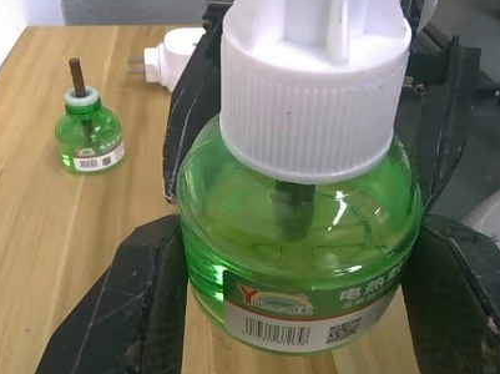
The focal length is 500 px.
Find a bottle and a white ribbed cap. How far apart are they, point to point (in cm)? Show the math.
Bottle: at (86, 130), depth ≈ 31.7 cm
White ribbed cap: at (317, 30), depth ≈ 6.0 cm
Difference across the image ≈ 11.2 cm
Depth difference = 31.7 - 6.0 = 25.7 cm
Distance = sqrt(difference across the image^2 + depth difference^2) = sqrt(11.2^2 + 25.7^2) = 28.0 cm
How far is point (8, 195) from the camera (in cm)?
31.0
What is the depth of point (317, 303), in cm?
7.7
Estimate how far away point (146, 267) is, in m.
0.074
